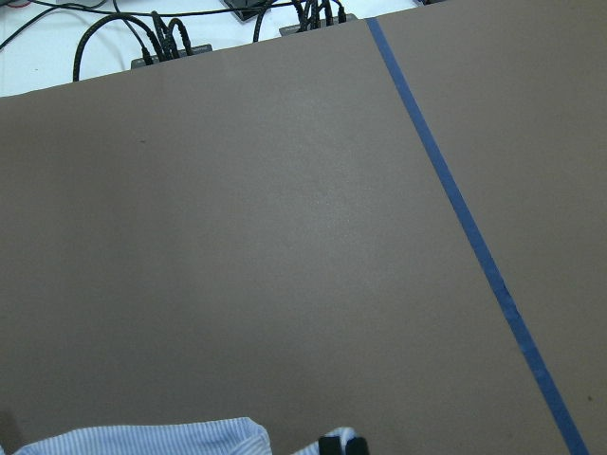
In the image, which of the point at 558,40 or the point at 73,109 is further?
the point at 558,40

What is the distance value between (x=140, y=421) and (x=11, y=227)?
17.0 cm

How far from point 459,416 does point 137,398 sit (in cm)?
19.1

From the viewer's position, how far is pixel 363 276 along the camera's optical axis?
294mm

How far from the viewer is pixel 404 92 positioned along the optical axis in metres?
0.362

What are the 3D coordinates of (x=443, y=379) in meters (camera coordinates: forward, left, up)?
(0.265, -0.084, -0.093)

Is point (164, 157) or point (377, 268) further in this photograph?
point (164, 157)

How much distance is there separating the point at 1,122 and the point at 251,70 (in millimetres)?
208

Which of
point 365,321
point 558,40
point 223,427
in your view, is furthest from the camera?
point 558,40

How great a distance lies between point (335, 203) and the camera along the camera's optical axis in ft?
1.044

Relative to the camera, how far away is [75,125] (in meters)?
0.352

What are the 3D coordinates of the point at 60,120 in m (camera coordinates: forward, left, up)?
(0.354, 0.198, 0.085)

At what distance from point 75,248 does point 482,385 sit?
0.281 m

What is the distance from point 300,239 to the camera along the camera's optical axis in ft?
1.005

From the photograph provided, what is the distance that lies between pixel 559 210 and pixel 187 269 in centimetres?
26.5

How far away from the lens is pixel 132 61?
0.503 metres

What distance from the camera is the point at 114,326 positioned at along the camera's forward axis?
28.2cm

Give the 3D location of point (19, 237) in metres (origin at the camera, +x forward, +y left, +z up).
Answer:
(0.310, 0.202, -0.008)

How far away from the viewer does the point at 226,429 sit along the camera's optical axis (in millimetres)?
251

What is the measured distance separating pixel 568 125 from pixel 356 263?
8.20 inches

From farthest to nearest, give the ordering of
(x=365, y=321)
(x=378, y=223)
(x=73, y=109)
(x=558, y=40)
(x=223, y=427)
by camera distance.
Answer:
(x=558, y=40), (x=73, y=109), (x=378, y=223), (x=365, y=321), (x=223, y=427)

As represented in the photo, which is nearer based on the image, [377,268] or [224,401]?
[224,401]

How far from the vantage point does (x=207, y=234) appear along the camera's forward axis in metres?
0.309
